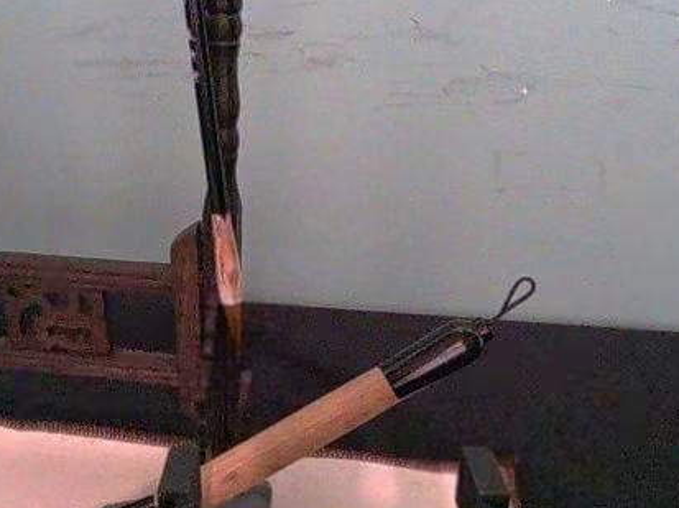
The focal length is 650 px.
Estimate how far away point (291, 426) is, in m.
0.200
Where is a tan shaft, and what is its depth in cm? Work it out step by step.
Location: (357, 401)
Endpoints: (281, 419), (301, 455)
Size in pixels = √((301 - 281)² + (455 - 419)²) = 41 px
Real size ≈ 1.3 cm
Distance from the camera = focal length × real size / size in pixels = 650 × 1.3 / 41 = 20.6 cm
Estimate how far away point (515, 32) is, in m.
0.364
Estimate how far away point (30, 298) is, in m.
0.283
